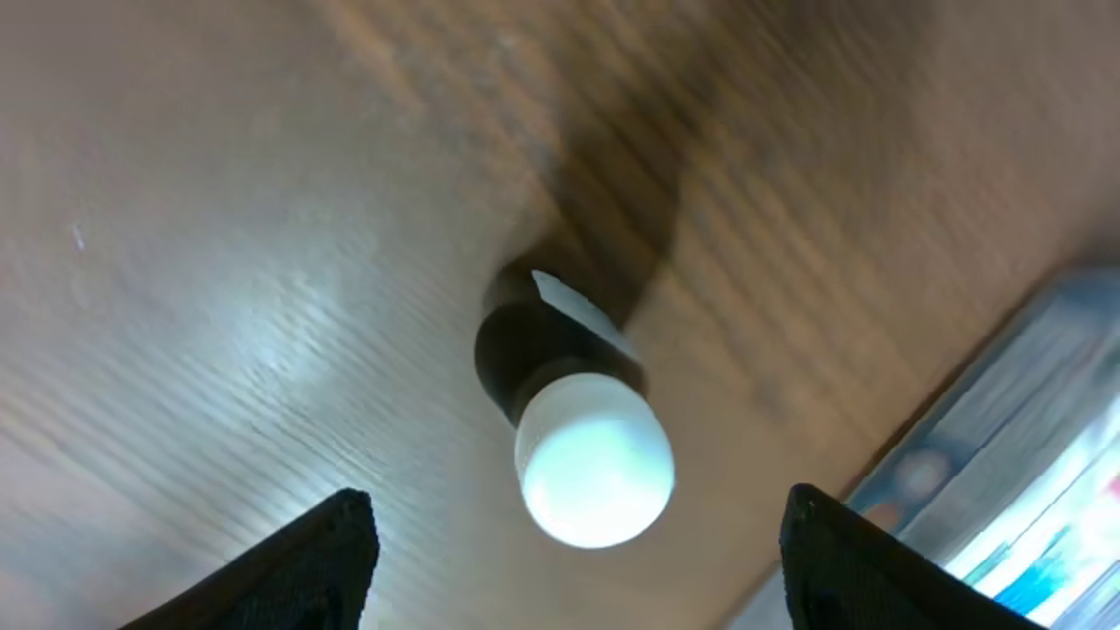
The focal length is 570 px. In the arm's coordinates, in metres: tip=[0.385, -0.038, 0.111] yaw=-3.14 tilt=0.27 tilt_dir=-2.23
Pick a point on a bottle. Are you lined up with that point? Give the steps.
Bottle: at (557, 366)
Going straight down, the gripper lands at: (548, 477)
Error right in the picture: about 0.006 m
Error up in the picture: about 0.012 m
Picture right, in the arm's axes = (cos(yaw), sin(yaw)) = (cos(-3.14), sin(-3.14)) = (-1.000, -0.002)
Picture up, in the arm's axes = (-sin(yaw), cos(yaw)) = (0.002, -1.000)
Move = error right * picture right + error up * picture up = 0.006 * (-1.000, -0.002) + 0.012 * (0.002, -1.000) = (-0.006, -0.012) m
Target = tip + move = (0.385, -0.038) + (-0.006, -0.012) = (0.379, -0.050) m
Length of the move = sqrt((-0.006)^2 + (-0.012)^2) = 0.013 m
Lined up (within 0.02 m)? 0.013 < 0.02, so yes
